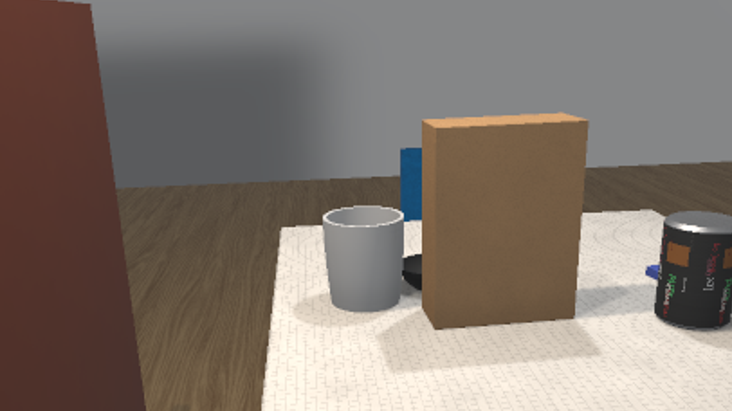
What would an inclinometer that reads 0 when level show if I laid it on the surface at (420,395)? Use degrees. 0
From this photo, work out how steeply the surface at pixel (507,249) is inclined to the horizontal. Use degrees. 90
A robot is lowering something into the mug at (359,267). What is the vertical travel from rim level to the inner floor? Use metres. 0.099
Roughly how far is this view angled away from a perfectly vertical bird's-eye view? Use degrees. 76
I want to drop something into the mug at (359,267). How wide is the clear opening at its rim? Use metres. 0.084
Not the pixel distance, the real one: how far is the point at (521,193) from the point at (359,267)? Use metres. 0.191
